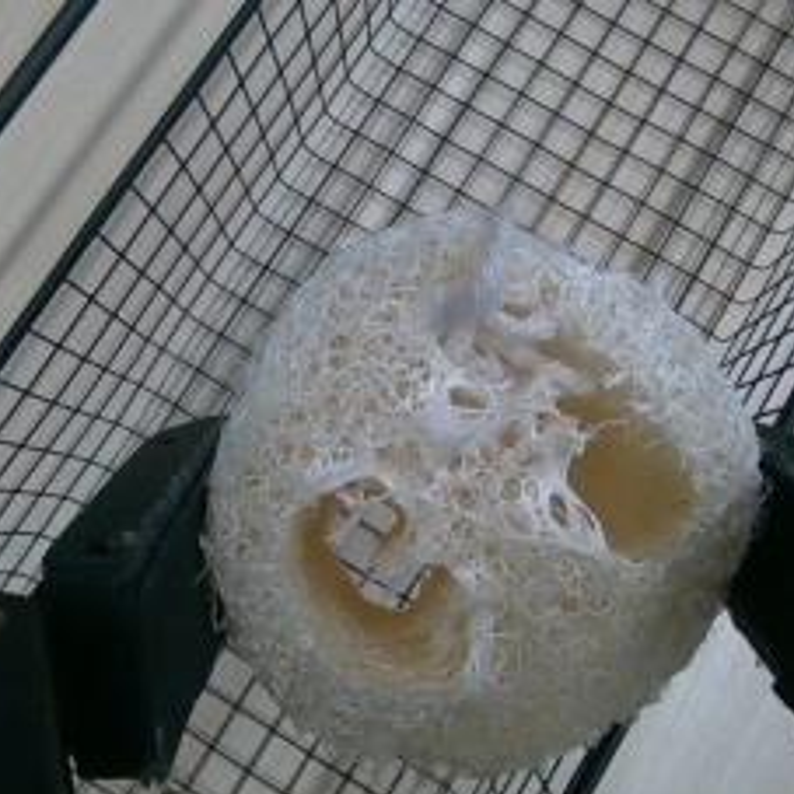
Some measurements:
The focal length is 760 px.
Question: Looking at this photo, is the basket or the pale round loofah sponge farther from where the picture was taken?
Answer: The basket.

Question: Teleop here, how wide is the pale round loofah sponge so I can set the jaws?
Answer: 53 millimeters.

